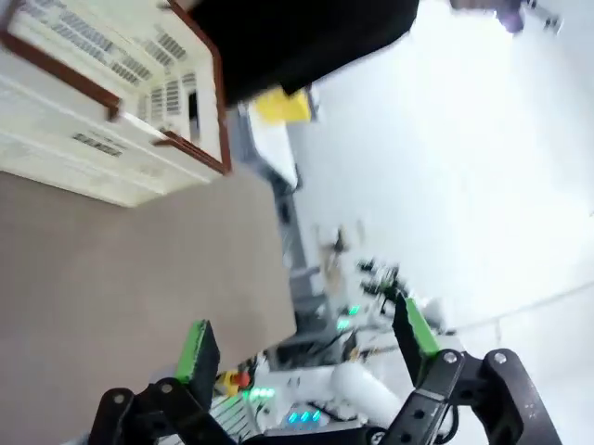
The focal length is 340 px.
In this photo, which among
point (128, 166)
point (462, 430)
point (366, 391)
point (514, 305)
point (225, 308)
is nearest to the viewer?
point (128, 166)

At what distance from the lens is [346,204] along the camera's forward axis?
168.50 inches

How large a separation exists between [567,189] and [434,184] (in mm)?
1737

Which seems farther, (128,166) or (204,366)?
(128,166)

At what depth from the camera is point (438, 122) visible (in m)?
3.773

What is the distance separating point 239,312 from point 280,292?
33.2 centimetres

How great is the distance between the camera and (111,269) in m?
0.468

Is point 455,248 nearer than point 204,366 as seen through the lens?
No

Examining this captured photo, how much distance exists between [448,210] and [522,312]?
156.1 cm

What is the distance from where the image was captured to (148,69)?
53.4 centimetres

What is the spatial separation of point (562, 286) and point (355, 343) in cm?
265.1

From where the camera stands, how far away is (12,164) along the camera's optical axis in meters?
0.293

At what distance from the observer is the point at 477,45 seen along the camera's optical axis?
351.9 centimetres

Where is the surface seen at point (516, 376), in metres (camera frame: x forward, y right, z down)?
(0.080, 0.066, 0.045)

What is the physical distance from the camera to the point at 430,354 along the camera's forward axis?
10.1 cm

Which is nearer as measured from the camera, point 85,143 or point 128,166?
point 85,143

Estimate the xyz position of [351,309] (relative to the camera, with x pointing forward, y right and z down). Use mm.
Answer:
(3298, 535, 816)

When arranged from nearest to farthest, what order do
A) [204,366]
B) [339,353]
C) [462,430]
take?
[204,366], [339,353], [462,430]

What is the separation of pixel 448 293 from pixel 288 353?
2059 mm

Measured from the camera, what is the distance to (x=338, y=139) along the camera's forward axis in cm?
431.5

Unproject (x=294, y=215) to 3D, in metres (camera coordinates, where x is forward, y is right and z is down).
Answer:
(4.603, -0.046, -0.170)

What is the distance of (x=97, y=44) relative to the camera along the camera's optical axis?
1.412 feet

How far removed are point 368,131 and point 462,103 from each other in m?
1.282
